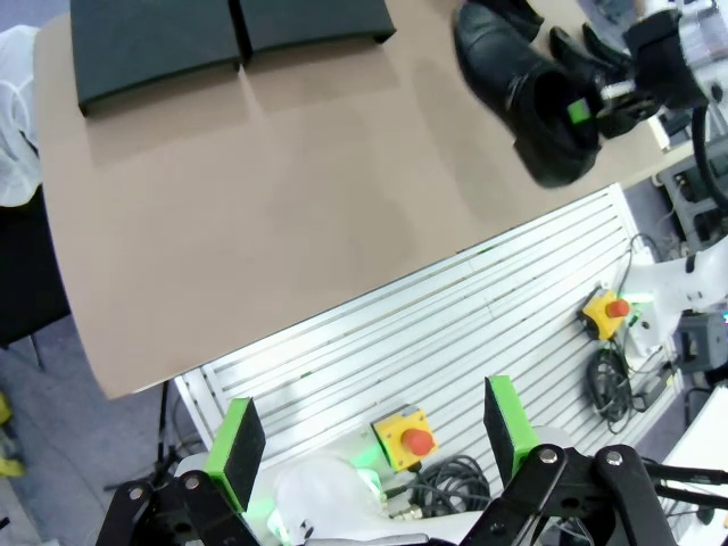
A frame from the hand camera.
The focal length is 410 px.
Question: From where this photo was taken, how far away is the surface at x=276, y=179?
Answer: ~50.4 cm

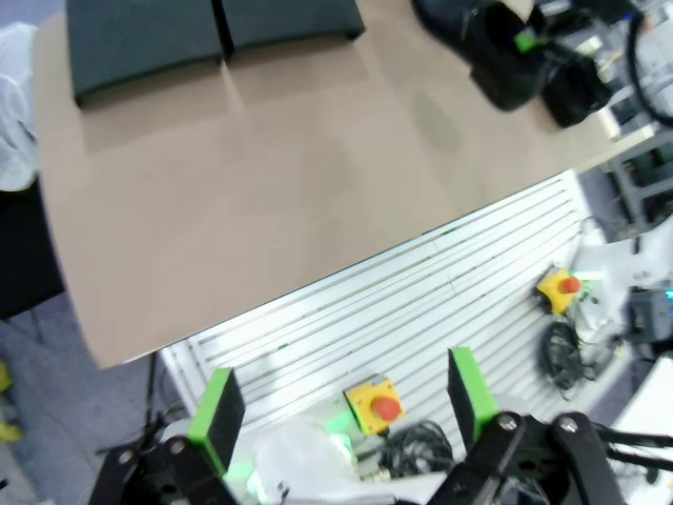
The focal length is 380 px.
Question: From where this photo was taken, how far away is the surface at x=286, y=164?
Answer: ~51.9 cm

